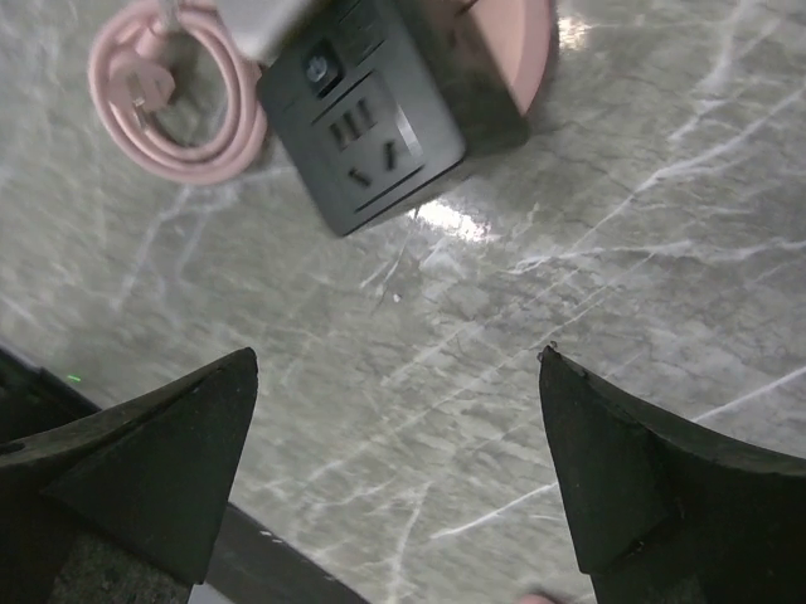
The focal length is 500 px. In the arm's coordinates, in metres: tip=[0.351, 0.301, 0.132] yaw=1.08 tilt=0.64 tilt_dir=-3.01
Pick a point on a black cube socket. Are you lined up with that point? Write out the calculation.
Black cube socket: pixel (375, 103)
Spot straight below the gripper: (495, 259)
Error right in the image ≈ -0.019 m
Error up in the image ≈ 0.072 m
Image right, in the arm's axes = (cos(yaw), sin(yaw)) = (cos(1.08), sin(1.08)) = (0.471, 0.882)
Image up, in the arm's axes = (-sin(yaw), cos(yaw)) = (-0.882, 0.471)
Move = error right · image right + error up · image up = -0.019 · (0.471, 0.882) + 0.072 · (-0.882, 0.471) = (-0.072, 0.017) m
Target = tip + move = (0.351, 0.301) + (-0.072, 0.017) = (0.279, 0.318) m
Length of the move = √((-0.072)² + 0.017²) = 0.074 m
Lined up (within 0.02 m)? 0.074 ≥ 0.02, so no
